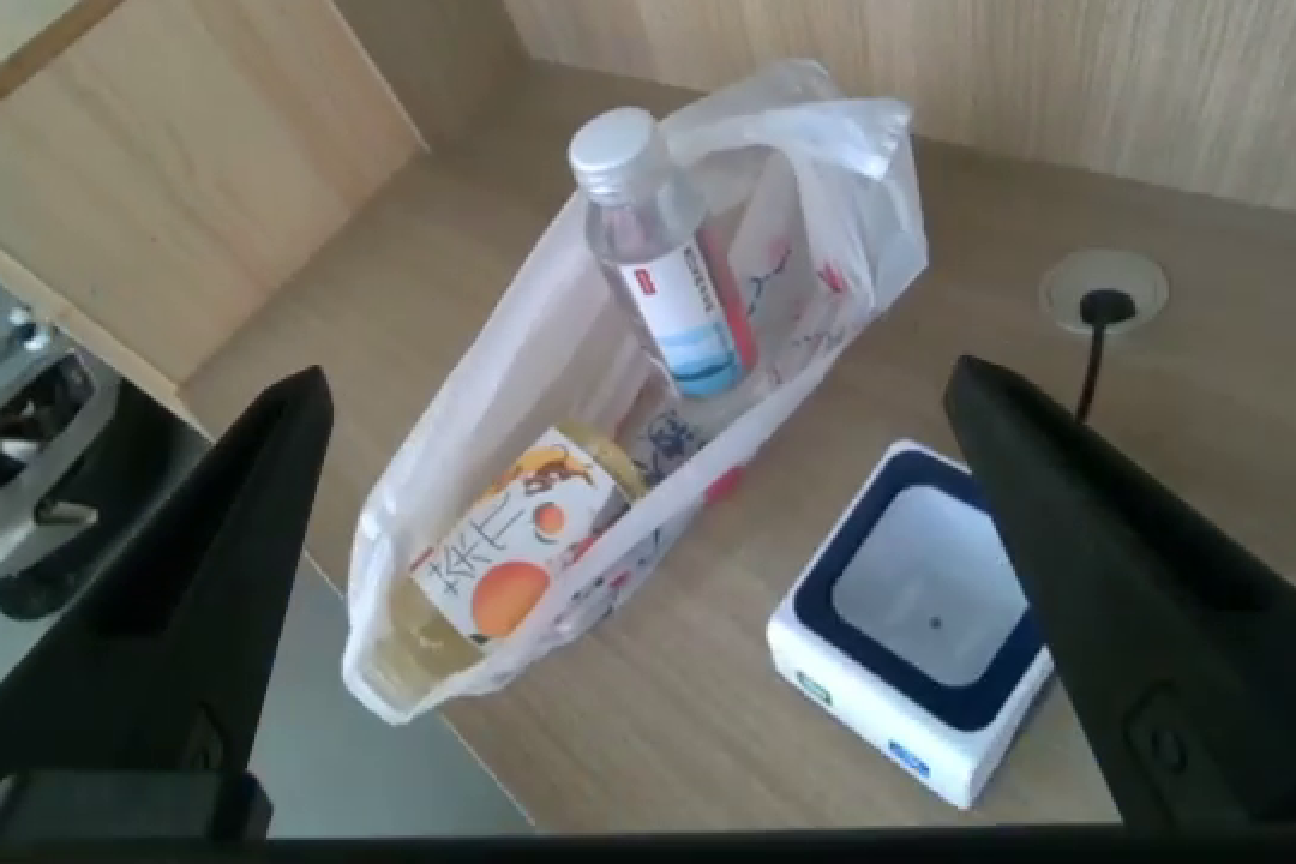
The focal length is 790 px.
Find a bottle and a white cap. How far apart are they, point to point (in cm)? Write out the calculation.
Bottle: pixel (656, 248), depth ~ 35.5 cm
White cap: pixel (618, 152), depth ~ 33.4 cm
Difference in the image plane ~ 4.1 cm
Depth difference = 35.5 - 33.4 = 2.1 cm
Distance = sqrt(difference in the image plane**2 + depth difference**2) = sqrt(4.1**2 + 2.1**2) = 4.6 cm
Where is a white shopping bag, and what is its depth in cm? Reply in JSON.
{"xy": [795, 152], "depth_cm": 45.7}
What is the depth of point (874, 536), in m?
0.340
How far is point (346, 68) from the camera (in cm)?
69.3
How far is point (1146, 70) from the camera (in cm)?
40.3
